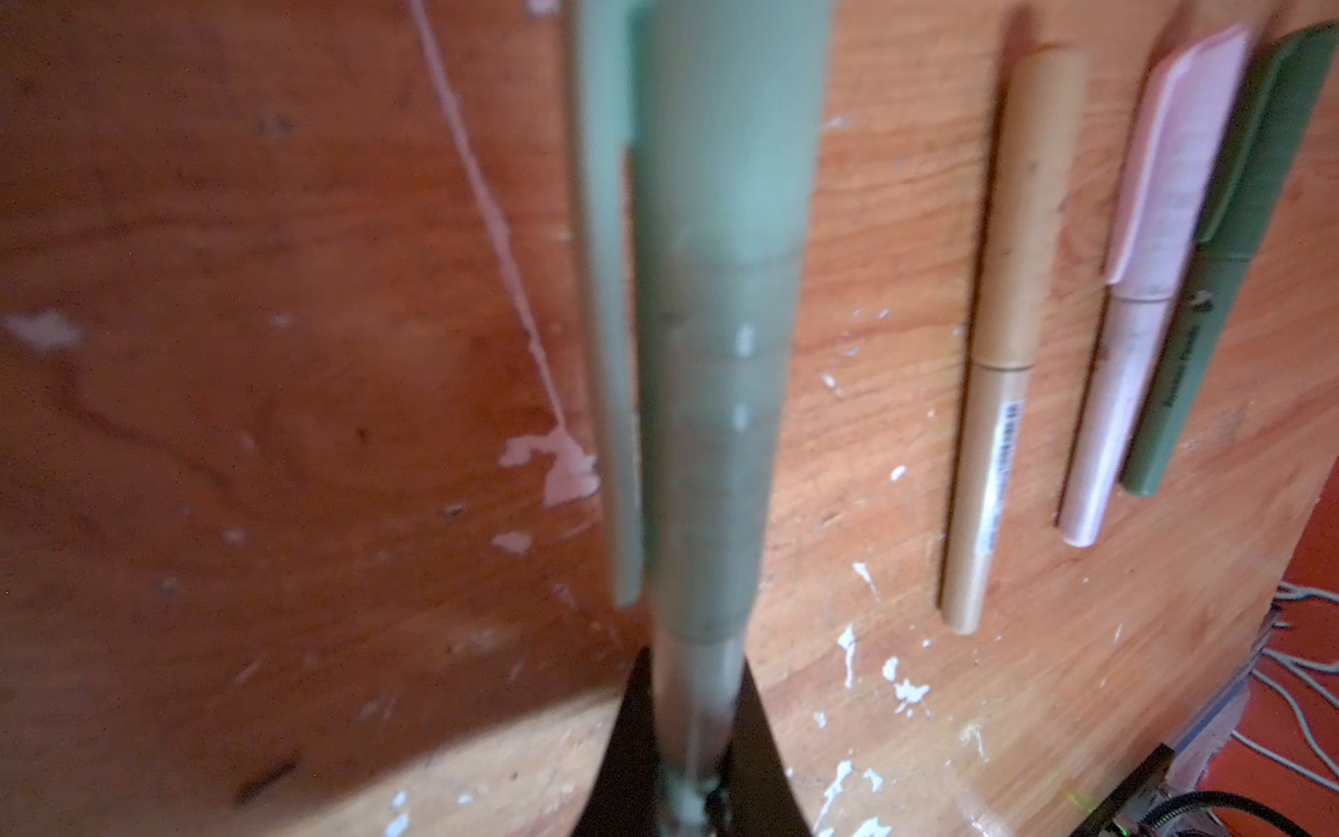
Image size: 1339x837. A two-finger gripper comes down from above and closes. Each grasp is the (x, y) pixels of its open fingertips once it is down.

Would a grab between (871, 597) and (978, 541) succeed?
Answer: No

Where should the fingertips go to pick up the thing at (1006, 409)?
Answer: [[903, 421], [1042, 366]]

